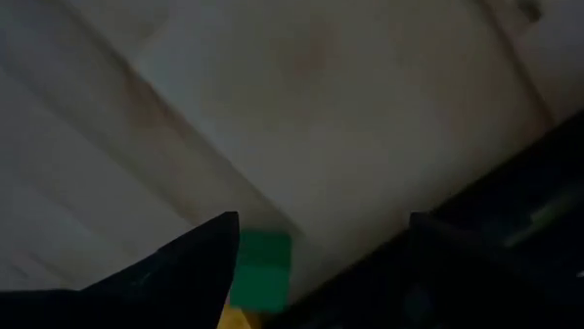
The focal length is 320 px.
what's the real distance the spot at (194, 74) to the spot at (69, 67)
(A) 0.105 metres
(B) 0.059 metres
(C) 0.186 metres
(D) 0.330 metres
(B)
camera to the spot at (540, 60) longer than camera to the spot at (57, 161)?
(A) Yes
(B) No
(B)
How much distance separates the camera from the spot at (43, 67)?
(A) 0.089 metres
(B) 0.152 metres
(B)
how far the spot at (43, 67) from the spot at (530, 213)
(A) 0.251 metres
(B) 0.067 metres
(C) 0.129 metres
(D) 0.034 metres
(A)
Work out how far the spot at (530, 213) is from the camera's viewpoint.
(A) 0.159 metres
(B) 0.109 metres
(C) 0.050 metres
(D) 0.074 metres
(A)
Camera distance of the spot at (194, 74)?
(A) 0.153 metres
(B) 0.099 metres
(A)
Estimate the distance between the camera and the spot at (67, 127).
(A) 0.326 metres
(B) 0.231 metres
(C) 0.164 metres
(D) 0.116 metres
(C)
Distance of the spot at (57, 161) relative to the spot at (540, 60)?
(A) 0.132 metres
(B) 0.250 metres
(B)
